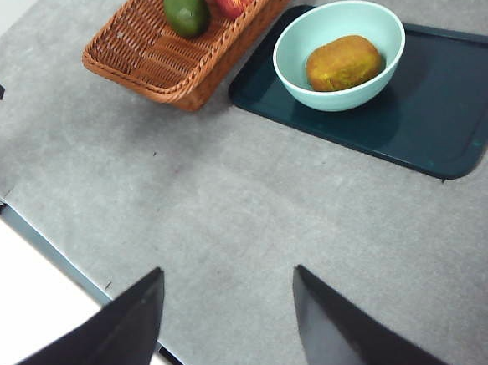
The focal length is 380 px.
Which way the green fruit at [187, 11] moves to reach the brownish-green oval kiwi-looking fruit at [343, 63], left or right in the image: right.
Gripper direction (vertical, image) to get away from the green fruit at [187, 11]: down.
Gripper direction (vertical, image) to get away from the brownish-green oval kiwi-looking fruit at [343, 63]: down.
